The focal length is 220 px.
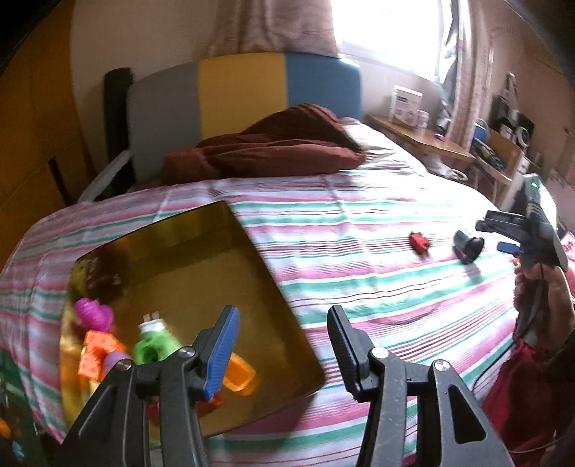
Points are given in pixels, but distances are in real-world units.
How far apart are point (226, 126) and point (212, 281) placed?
806mm

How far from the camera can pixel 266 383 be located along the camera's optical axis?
192 mm

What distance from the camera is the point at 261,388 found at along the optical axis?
7.41 inches

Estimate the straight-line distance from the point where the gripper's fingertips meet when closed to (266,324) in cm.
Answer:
11.9

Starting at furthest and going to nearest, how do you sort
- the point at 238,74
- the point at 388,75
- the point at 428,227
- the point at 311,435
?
1. the point at 388,75
2. the point at 238,74
3. the point at 428,227
4. the point at 311,435

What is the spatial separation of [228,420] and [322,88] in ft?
3.650

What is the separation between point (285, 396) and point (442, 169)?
1.231 m

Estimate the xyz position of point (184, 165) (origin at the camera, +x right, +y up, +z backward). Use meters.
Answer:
(-0.226, 0.197, -0.447)

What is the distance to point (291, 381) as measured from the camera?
193 millimetres

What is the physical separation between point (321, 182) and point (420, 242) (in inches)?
9.66

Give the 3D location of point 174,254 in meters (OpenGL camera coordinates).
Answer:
(-0.165, -0.005, -0.311)

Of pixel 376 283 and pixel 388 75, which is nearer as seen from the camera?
pixel 376 283

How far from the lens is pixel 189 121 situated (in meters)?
0.779

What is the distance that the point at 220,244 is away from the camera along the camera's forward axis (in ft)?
1.059

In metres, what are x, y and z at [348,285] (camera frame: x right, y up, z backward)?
(0.087, -0.044, -0.279)

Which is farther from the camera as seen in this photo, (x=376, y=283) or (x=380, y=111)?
(x=380, y=111)

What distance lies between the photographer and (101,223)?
0.374 meters

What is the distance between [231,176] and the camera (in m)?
0.475

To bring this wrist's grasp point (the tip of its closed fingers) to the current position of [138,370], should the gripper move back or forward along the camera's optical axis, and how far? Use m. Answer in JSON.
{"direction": "back", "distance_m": 0.066}

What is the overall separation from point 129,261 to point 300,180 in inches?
14.86

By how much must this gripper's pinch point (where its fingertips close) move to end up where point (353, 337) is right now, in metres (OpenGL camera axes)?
(0.031, -0.002, 0.045)

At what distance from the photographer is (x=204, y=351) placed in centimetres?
7.7

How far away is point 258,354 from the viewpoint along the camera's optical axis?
215 mm

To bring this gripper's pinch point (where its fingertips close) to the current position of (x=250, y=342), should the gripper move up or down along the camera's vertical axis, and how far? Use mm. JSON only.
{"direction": "down", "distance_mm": 64}

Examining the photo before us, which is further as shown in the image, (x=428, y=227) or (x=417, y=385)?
(x=428, y=227)

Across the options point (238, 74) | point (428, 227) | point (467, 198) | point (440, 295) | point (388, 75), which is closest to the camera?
point (440, 295)

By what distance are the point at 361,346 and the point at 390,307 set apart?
207mm
